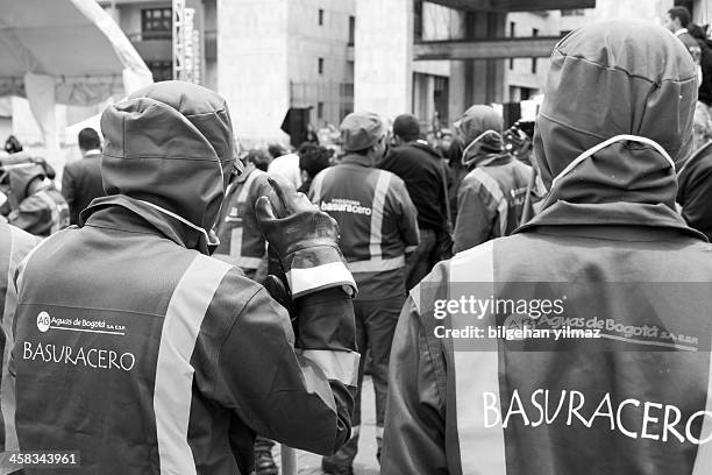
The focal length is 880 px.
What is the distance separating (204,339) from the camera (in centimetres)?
208

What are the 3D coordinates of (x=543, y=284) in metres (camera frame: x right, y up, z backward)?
(0.37, -0.09, -1.75)

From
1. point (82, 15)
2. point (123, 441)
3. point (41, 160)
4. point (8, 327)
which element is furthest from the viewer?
point (82, 15)

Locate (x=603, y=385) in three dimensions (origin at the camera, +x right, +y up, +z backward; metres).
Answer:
(0.48, -0.29, -1.71)

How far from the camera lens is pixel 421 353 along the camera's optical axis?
179cm

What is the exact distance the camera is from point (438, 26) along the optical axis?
38250 mm

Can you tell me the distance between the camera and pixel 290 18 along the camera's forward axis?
3200 cm

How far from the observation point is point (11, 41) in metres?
13.0

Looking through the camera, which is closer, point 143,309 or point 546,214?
point 546,214

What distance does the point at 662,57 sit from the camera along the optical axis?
5.83 feet

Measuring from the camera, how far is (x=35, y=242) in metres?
3.16

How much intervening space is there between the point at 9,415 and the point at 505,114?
7276 mm

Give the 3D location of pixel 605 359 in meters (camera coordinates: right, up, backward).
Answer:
(0.49, -0.24, -1.72)

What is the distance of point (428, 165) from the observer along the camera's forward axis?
7.89 meters

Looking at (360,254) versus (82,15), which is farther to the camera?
(82,15)

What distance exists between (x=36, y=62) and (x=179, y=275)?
1227 centimetres

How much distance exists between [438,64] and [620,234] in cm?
4305

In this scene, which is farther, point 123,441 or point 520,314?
point 123,441

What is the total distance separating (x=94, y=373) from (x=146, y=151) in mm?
566

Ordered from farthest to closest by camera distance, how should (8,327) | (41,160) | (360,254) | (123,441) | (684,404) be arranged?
1. (41,160)
2. (360,254)
3. (8,327)
4. (123,441)
5. (684,404)

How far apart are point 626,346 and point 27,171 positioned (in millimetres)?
6732

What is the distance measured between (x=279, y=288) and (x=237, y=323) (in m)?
0.33

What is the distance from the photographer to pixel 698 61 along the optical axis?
716 cm
